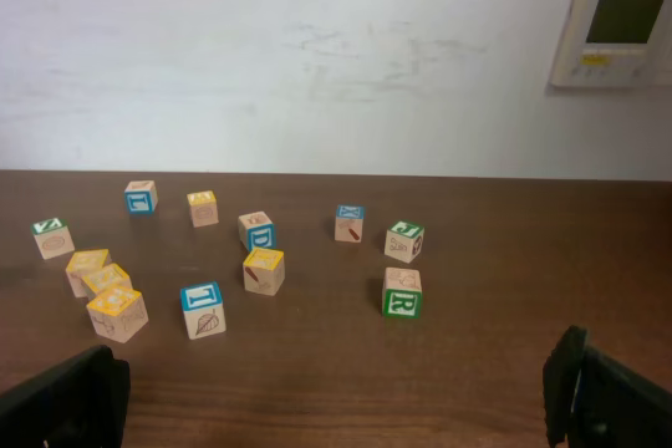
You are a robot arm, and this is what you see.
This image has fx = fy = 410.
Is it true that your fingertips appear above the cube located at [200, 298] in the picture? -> no
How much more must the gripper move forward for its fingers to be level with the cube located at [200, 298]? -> about 0.197 m
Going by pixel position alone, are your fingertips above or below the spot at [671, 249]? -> below
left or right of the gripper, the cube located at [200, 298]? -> left
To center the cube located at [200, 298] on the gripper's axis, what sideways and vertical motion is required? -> left 0.093 m, then down 0.118 m
